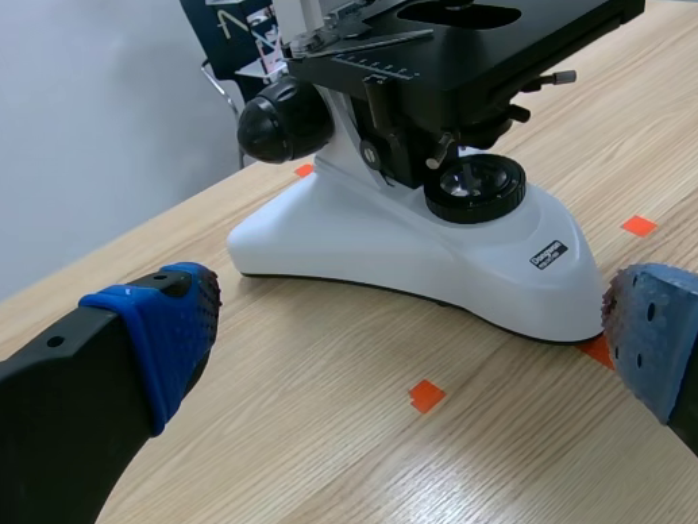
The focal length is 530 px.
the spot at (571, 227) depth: 33 cm
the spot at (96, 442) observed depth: 8 cm
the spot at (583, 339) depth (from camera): 32 cm
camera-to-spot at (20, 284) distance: 127 cm
